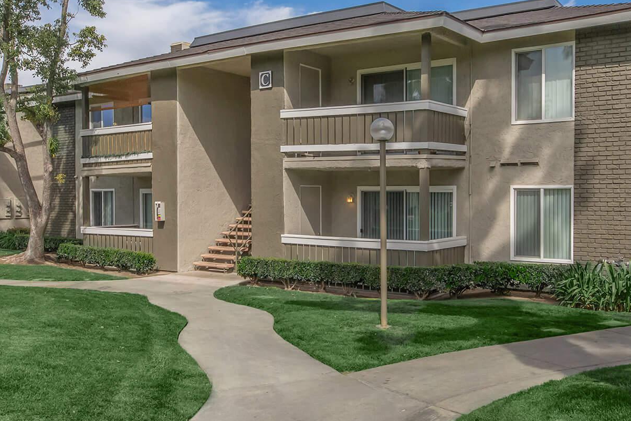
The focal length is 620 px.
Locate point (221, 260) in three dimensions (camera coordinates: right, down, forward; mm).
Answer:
(-2507, 1357, 17955)

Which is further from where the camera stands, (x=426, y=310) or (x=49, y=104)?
(x=49, y=104)

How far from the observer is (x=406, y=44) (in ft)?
49.3

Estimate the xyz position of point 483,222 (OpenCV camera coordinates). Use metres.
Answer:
(3.90, 0.26, 14.01)

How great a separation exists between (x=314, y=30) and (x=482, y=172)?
224 inches

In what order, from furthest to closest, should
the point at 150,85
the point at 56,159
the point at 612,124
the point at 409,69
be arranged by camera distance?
1. the point at 56,159
2. the point at 150,85
3. the point at 409,69
4. the point at 612,124

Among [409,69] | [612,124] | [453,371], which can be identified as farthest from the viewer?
[409,69]

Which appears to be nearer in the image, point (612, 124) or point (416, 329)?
point (416, 329)

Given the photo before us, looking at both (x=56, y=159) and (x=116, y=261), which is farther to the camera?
(x=56, y=159)

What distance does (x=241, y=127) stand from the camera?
64.5ft

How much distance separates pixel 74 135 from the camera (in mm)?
22929

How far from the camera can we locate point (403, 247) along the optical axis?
13499 millimetres

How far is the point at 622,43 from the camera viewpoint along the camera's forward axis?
1193cm

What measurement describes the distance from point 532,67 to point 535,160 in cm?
209

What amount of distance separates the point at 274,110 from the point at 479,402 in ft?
35.6

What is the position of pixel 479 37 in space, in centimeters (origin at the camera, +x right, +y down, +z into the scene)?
(364, -384, 1330)

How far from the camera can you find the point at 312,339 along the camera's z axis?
9.41m

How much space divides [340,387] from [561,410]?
103 inches

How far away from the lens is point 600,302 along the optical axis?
1126 centimetres

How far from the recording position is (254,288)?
14.8m

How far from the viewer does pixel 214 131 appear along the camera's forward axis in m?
18.8

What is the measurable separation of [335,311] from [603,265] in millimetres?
5516

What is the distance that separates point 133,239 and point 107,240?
113cm
